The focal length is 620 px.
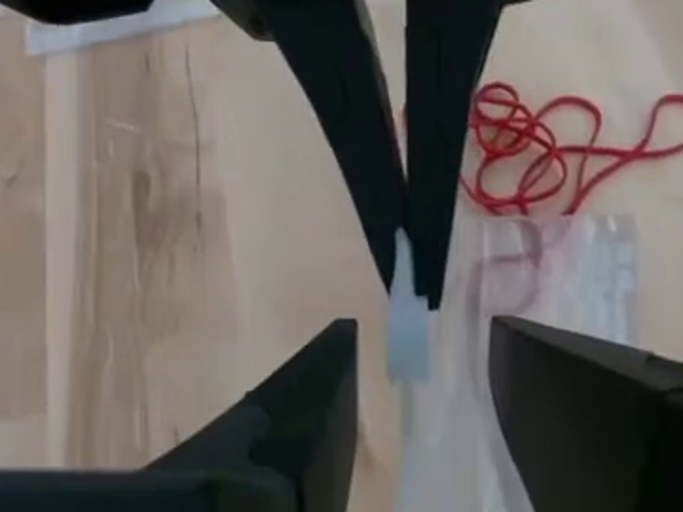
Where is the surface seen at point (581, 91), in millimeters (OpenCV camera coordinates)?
(116, -79, 289)

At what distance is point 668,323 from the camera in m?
0.247

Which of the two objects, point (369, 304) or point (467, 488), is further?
point (369, 304)

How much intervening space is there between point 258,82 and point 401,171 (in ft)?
0.700

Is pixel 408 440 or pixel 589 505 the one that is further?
pixel 408 440

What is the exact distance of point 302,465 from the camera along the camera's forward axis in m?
0.062

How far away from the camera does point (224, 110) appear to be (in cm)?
31.0

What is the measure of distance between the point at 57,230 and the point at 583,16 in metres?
0.281

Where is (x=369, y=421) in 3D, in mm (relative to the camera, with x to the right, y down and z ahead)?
(11, 67, 249)

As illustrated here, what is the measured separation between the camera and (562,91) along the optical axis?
29.0 centimetres

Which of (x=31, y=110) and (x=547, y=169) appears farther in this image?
(x=31, y=110)

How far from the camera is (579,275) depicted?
0.258 metres

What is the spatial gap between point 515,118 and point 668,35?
93 millimetres

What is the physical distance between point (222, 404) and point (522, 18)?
0.237 metres

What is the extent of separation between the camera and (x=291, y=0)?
0.106 meters

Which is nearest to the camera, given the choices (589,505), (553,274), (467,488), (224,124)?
(589,505)

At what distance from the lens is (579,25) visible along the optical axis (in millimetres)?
302

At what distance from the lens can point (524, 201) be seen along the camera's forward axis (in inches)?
10.69

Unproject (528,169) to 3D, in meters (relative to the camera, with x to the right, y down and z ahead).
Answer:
(0.086, -0.039, 0.277)

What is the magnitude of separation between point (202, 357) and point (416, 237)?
0.175 m

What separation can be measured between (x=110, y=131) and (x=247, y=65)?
0.077 metres

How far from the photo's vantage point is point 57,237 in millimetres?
296

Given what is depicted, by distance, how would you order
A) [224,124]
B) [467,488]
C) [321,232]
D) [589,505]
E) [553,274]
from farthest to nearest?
[224,124] → [321,232] → [553,274] → [467,488] → [589,505]
